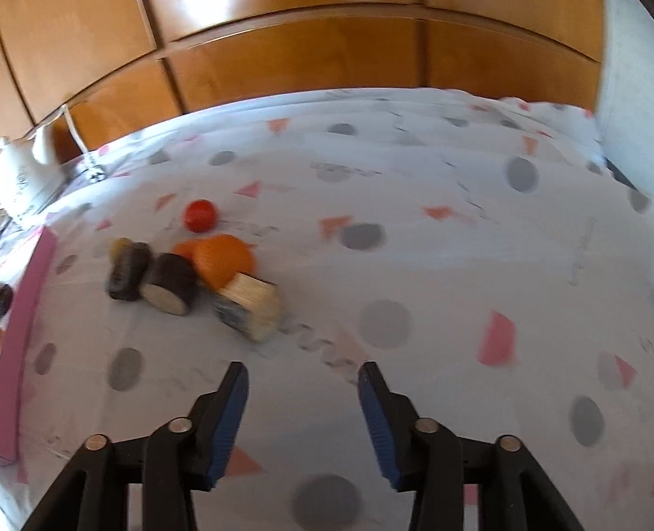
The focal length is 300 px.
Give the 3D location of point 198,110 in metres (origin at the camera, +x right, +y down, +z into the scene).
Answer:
(-0.205, -0.264, 0.407)

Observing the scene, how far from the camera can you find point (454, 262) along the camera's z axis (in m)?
0.184

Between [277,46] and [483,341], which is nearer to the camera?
[483,341]

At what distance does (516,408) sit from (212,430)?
0.467ft

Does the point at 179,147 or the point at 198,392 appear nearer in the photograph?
the point at 198,392

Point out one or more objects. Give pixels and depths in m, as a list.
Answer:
- red ball (199, 215): 0.223 m

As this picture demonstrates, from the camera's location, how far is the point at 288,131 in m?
0.308

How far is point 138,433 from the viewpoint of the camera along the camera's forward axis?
119 millimetres

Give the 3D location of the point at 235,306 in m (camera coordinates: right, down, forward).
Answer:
(-0.047, 0.021, 0.144)

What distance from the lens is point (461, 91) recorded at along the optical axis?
36.1 cm

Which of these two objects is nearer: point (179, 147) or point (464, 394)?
point (464, 394)

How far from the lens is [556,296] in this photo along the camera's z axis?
0.157 meters

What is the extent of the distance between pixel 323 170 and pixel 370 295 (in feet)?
0.501

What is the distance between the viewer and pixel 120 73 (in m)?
0.329

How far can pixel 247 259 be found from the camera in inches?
6.84

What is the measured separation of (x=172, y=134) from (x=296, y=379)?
43.0cm

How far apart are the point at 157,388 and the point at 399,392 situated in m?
0.135

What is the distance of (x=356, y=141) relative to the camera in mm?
295
